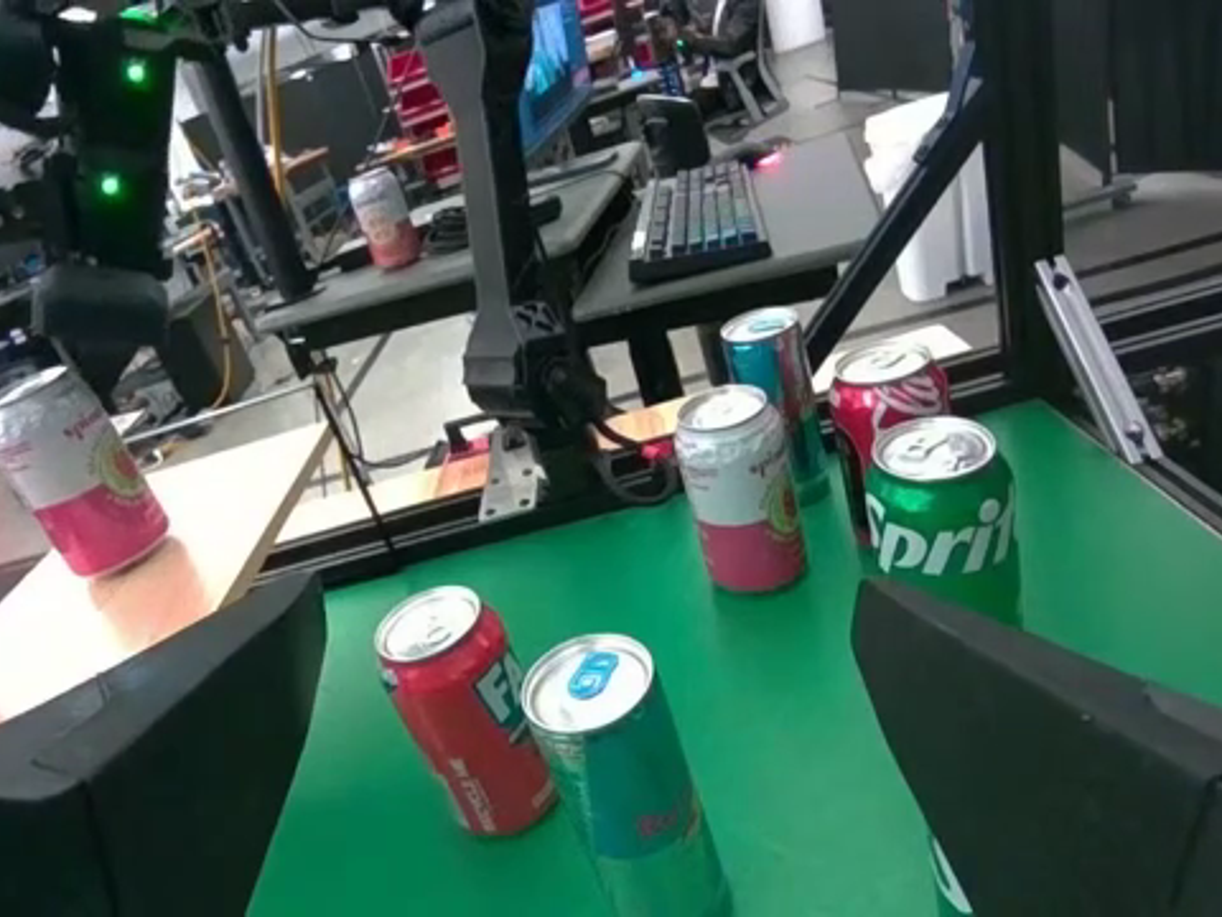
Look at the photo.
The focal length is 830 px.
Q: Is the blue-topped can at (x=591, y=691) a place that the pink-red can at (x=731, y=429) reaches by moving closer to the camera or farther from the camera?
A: closer
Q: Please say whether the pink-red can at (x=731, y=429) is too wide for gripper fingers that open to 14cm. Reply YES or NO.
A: NO
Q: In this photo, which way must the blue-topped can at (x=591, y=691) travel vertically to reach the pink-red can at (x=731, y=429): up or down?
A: up
